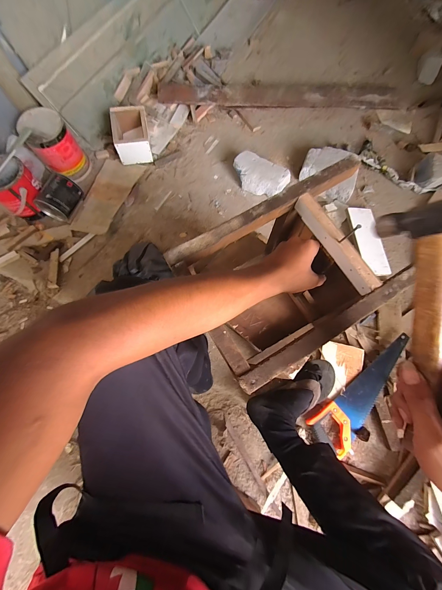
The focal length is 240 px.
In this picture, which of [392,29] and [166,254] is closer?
[166,254]

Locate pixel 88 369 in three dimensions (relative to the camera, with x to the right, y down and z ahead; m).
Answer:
(-0.095, 0.053, 0.171)

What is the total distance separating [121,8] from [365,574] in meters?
1.870

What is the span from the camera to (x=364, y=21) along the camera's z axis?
121.7cm

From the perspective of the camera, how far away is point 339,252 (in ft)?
1.102

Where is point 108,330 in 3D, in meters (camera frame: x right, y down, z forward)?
(-0.088, 0.028, 0.185)

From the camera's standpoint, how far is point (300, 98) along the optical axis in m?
1.039

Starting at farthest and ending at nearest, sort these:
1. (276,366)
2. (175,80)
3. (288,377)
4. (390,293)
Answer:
(175,80)
(288,377)
(390,293)
(276,366)

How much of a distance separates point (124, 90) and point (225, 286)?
1.203 m

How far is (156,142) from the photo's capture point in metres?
0.995

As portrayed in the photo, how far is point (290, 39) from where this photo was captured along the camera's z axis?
121.1 cm

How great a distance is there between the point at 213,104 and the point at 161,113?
230 mm

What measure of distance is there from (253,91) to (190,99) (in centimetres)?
28.6

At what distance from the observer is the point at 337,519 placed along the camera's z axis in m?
0.468

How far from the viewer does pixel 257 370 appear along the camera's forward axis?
28.4cm

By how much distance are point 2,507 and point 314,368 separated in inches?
25.67

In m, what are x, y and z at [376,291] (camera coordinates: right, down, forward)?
(0.207, -0.004, 0.314)

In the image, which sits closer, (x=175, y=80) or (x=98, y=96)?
(x=98, y=96)

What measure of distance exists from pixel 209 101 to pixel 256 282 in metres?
1.105

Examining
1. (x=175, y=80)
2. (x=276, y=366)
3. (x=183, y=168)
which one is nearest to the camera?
(x=276, y=366)

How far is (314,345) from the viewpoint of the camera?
296 mm

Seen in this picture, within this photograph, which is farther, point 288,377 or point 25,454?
point 288,377

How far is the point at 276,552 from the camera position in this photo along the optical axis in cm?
33.7
